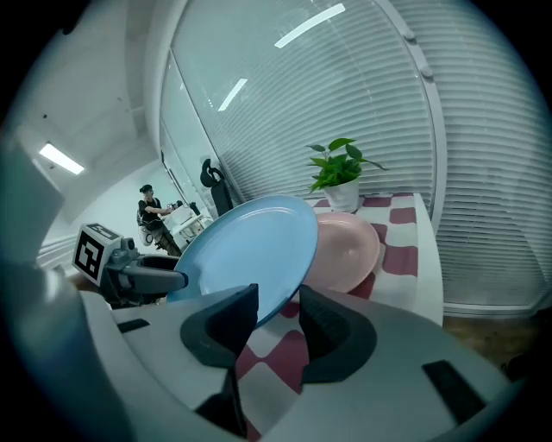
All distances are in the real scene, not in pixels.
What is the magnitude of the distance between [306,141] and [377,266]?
0.48m

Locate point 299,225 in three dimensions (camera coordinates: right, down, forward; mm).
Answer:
(27, 5, 156)

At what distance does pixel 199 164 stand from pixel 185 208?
1.11 meters

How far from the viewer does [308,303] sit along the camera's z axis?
0.09 metres

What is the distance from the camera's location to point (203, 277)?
0.603ft

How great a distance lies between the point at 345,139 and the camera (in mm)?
296

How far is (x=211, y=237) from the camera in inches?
9.70

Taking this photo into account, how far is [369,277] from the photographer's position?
175mm

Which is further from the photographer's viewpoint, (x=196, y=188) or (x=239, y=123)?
(x=196, y=188)

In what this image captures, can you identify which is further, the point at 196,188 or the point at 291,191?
the point at 196,188

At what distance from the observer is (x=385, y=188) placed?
0.35 meters

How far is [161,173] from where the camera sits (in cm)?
265.6

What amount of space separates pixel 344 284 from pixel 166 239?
3.10 metres

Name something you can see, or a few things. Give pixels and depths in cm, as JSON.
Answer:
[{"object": "blue plate", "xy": [251, 245], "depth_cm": 18.7}, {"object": "pink plate", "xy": [345, 251], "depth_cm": 23.2}]

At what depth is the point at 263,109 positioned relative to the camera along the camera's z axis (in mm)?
461

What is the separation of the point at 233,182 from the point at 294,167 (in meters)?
0.57

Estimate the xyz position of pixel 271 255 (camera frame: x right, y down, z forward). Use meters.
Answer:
(-0.008, 0.042, 0.155)

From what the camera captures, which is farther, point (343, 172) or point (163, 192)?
point (163, 192)
